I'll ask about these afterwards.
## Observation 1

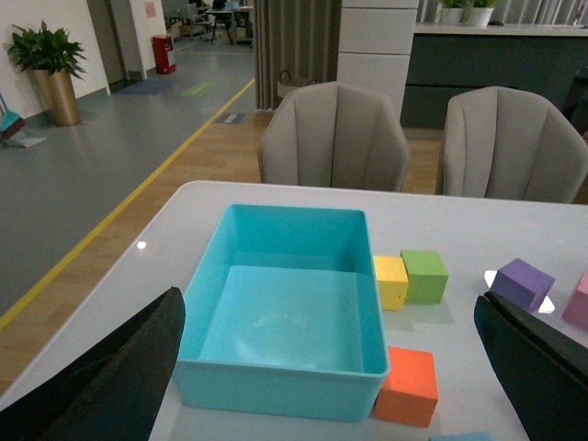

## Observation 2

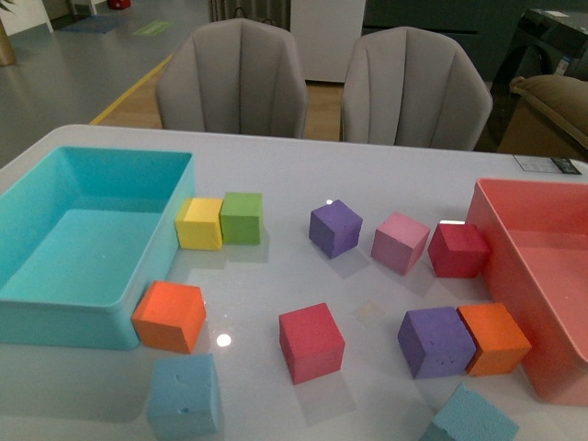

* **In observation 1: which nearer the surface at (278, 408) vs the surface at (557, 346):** The surface at (557, 346).
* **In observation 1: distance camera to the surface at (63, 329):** 21.3 inches.
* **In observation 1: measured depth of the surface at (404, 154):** 37.9 inches.
